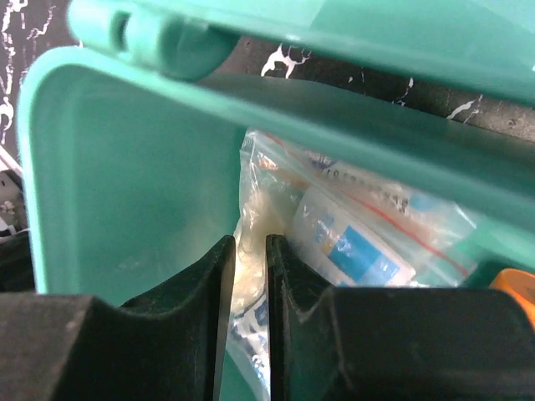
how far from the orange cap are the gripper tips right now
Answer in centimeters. 10.6 cm.
